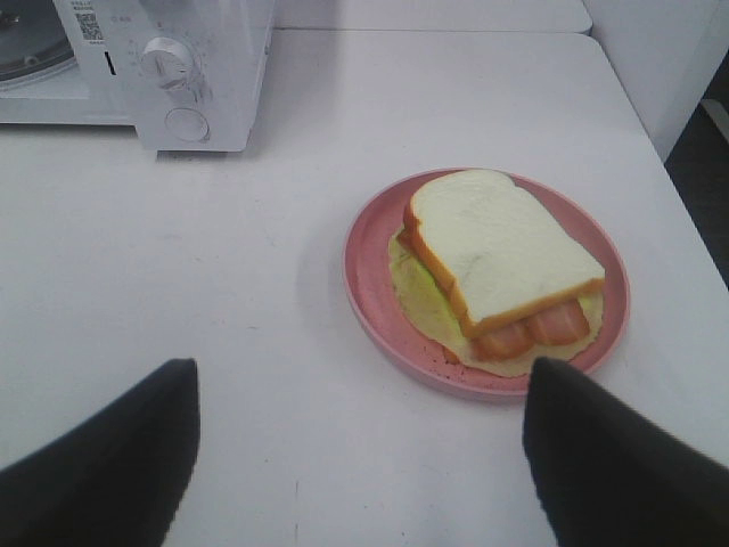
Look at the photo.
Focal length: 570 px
[request] dist the spot at pixel (714,372) to the round pink plate at (369,279)?
[reply] Approx. 9.9 inches
[request] Need the farther of the spot at pixel (33,137) and the round pink plate at (369,279) from the camera.
[reply] The spot at pixel (33,137)
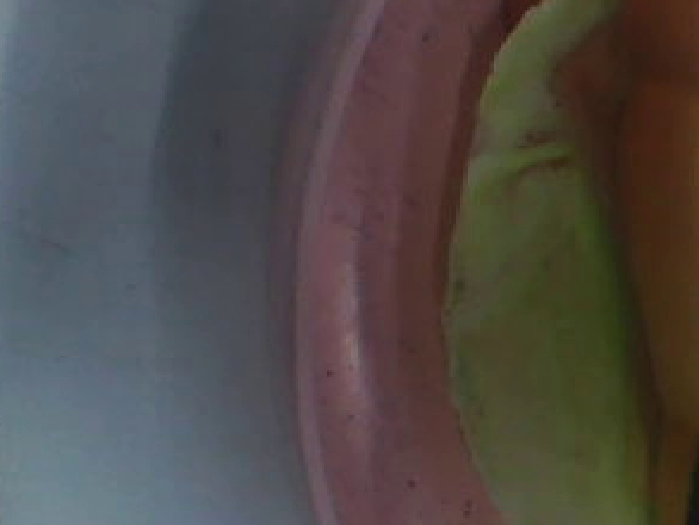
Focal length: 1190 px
[request] dist the spot at pixel (141,34) to the pink plate at (380,390)?
[reply] Approx. 2.9 inches
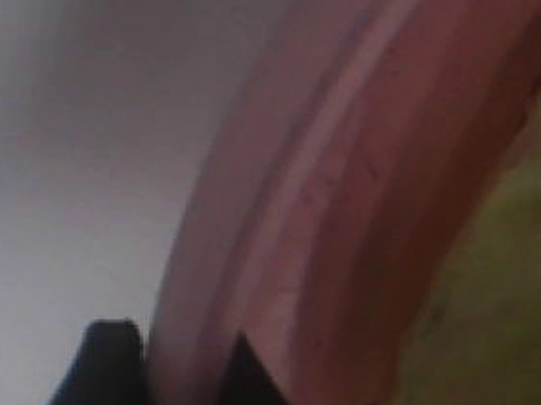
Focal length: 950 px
[request] dist the spot at pixel (153,264) to the spot at pixel (169,39)?
[reply] Approx. 2.2 inches
